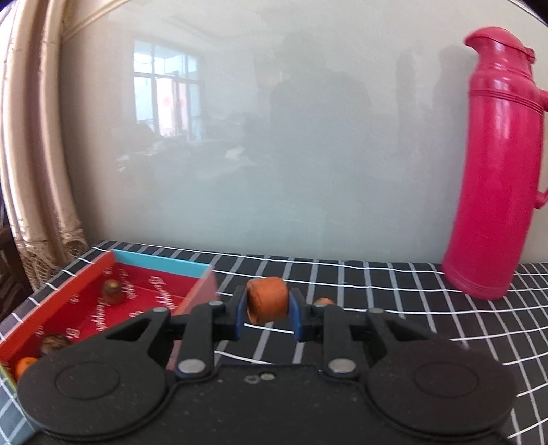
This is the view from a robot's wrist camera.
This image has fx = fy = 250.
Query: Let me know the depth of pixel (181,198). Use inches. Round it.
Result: about 18 inches
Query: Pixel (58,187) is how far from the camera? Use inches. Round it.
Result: about 17 inches
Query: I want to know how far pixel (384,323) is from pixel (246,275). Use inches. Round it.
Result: about 12 inches
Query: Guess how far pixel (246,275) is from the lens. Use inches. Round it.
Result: about 14 inches
